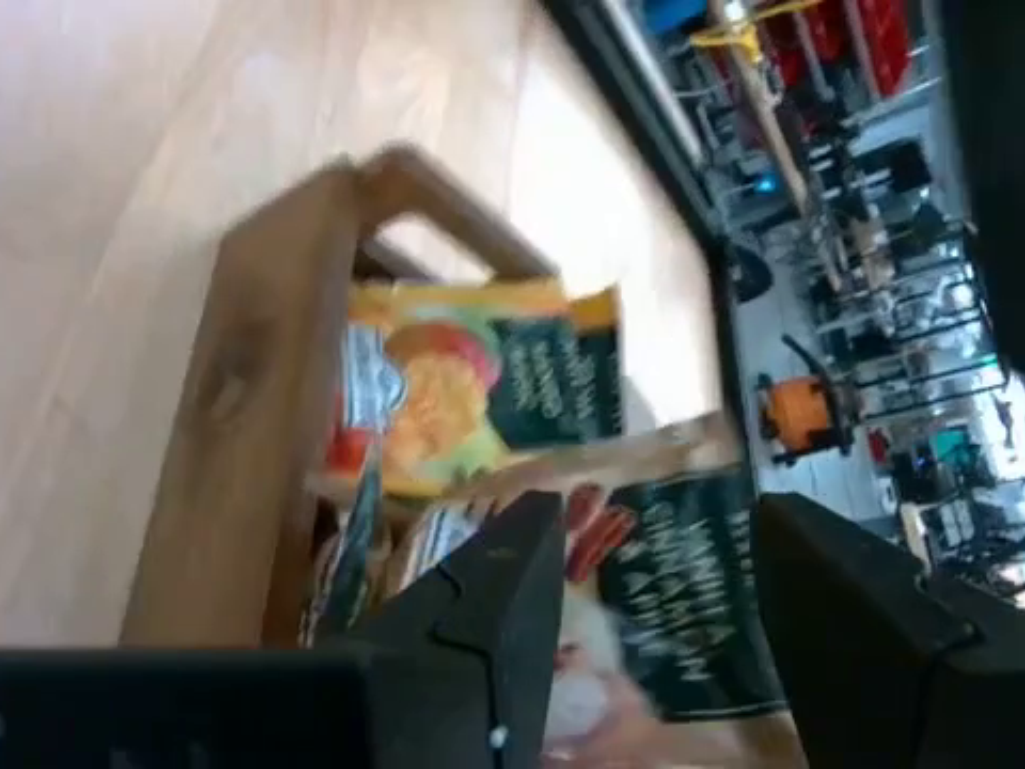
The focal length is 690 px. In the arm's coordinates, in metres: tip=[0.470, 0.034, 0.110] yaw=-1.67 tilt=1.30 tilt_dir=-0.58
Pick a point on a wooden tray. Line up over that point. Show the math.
Wooden tray: at (225, 573)
Going straight down, the gripper lands at: (375, 582)
Offset right in the image ≈ -0.018 m
Offset up in the image ≈ -0.001 m
Image right, in the arm's axes = (cos(yaw), sin(yaw)) = (cos(-1.67), sin(-1.67)) = (-0.099, -0.995)
Image up, in the arm's axes = (-sin(yaw), cos(yaw)) = (0.995, -0.099)
Move = offset right × image right + offset up × image up = -0.018 × (-0.099, -0.995) + (-0.001) × (0.995, -0.099) = (0.001, 0.018) m
New position = tip + move = (0.470, 0.034) + (0.001, 0.018) = (0.471, 0.052) m
Length of the move = √(0.001² + 0.018²) = 0.018 m
Lined up already (within 0.02 m)? 0.018 < 0.02, so yes
